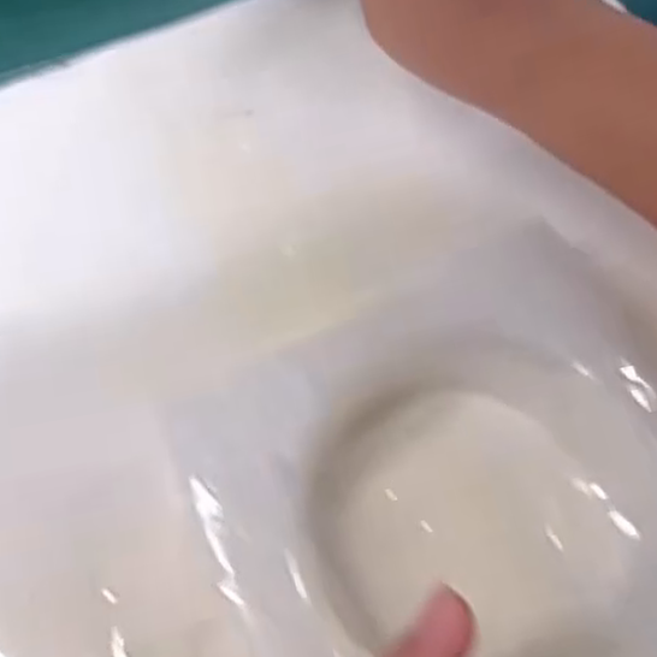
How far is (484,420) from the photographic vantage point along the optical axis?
0.945ft

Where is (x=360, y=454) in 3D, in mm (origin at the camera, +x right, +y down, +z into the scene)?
(9, 39, 280)

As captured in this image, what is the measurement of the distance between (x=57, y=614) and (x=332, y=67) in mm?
228

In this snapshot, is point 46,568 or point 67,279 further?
point 67,279

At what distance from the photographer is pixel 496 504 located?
285 millimetres

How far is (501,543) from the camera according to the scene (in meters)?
0.283

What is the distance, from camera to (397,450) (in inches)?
11.16

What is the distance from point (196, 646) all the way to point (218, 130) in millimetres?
193

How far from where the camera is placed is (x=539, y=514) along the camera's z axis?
11.16 inches

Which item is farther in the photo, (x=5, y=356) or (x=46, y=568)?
(x=5, y=356)

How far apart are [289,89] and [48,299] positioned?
132 millimetres

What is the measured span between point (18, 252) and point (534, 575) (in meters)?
0.214

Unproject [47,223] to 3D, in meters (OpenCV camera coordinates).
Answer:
(-0.113, -0.042, 0.321)

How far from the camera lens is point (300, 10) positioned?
352mm

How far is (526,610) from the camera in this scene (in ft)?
0.910

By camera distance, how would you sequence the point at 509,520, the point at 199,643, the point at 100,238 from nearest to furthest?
1. the point at 199,643
2. the point at 509,520
3. the point at 100,238

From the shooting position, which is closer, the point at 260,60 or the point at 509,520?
the point at 509,520

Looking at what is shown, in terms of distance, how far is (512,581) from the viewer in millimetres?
280

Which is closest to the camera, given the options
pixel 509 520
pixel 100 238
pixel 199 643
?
pixel 199 643

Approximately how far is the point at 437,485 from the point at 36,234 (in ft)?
0.579

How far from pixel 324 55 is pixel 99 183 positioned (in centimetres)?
11.0

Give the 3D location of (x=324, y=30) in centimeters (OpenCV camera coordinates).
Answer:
(-0.2, -13.0, 34.7)

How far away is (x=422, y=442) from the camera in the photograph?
285mm
